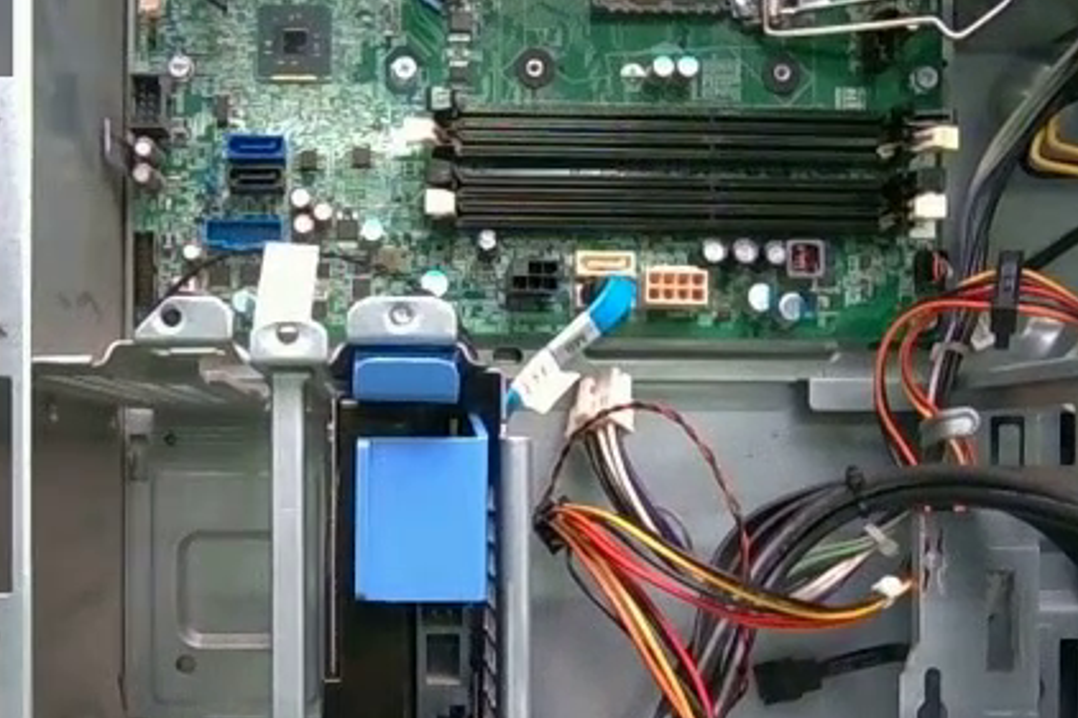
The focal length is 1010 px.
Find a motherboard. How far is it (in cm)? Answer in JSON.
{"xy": [471, 62], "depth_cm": 30.0}
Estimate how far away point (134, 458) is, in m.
0.312
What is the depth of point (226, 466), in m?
0.313
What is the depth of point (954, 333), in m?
0.291
